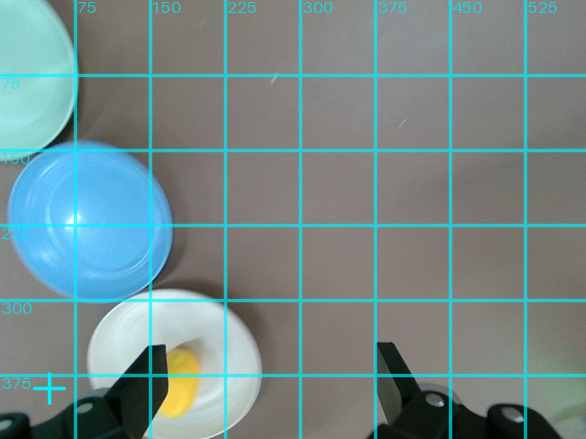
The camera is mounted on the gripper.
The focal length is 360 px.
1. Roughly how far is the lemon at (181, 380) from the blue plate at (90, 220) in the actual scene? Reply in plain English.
Just about 229 mm.
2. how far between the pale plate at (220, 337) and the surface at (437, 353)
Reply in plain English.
Roughly 293 mm.
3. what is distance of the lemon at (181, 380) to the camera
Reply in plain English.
It's roughly 439 mm from the lens.
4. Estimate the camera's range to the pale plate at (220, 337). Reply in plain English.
Around 473 mm.
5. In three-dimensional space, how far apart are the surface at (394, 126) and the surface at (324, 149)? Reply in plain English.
It's about 85 mm.
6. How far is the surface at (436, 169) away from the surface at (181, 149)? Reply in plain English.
Roughly 307 mm.
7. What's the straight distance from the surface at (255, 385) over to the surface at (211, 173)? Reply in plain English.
That's roughly 279 mm.
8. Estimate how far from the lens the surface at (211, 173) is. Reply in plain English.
Looks like 433 mm.
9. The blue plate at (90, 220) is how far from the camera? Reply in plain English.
Maybe 435 mm.
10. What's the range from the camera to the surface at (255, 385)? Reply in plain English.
I'd say 461 mm.
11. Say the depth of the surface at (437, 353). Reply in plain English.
About 475 mm from the camera.
